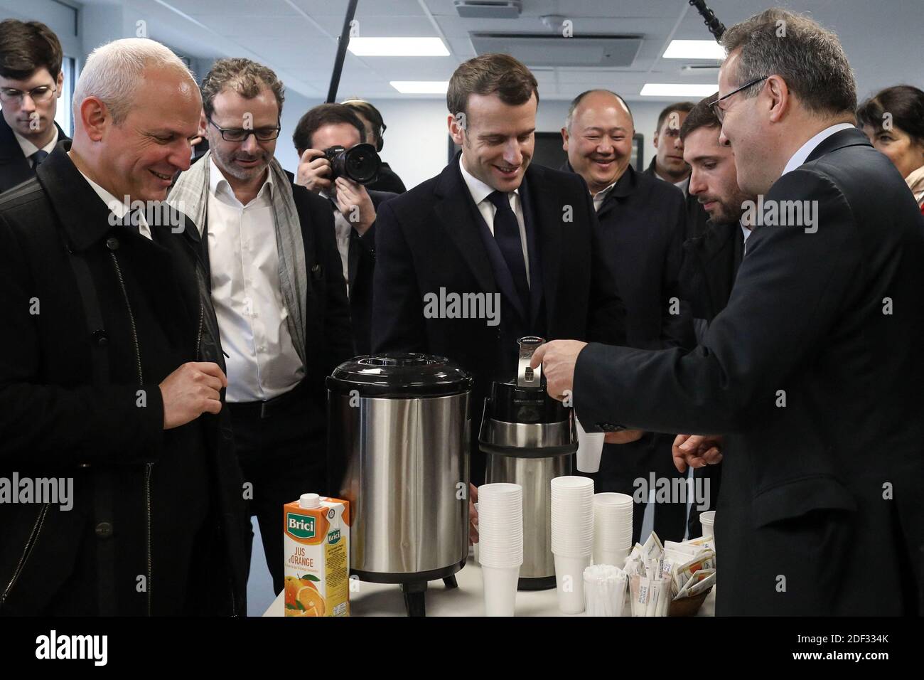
What does the orange juice carton at (316, 556) measure across? (in metres) Round it. -> 0.1 metres
What is the longest dimension of the white paper cup at (570, 582)? (in metres) Round it. -> 0.1 metres
Give the true size of the orange juice carton at (316, 556) along its longest axis. (in metres) Round it. -> 0.2 metres
So how long's the stainless steel coffee urn at (403, 467)? (in metres) Round it. -> 0.5 metres
